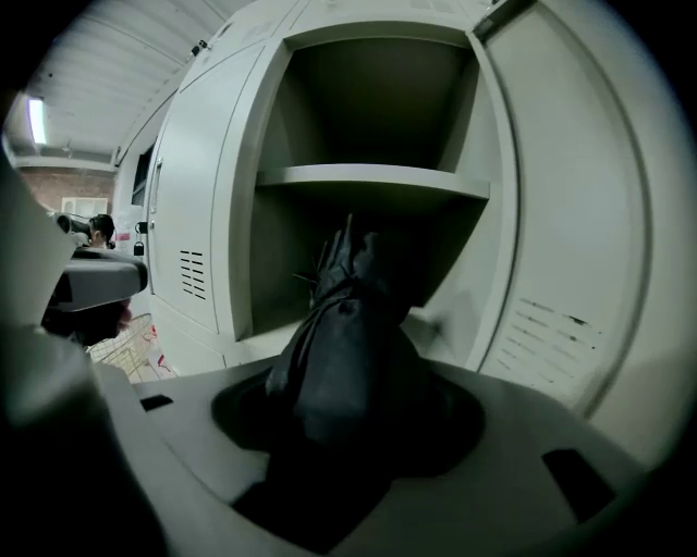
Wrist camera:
est. distance the shelf seen at (371, 180) to the open locker seen at (246, 217) - 140 millimetres
est. distance point (293, 229) to point (489, 217) - 295 millimetres
est. distance point (466, 309) to point (273, 218) - 291 millimetres
est. distance point (281, 286) to point (323, 156) - 356 millimetres
the open locker seen at (246, 217) observed depth - 156 millimetres
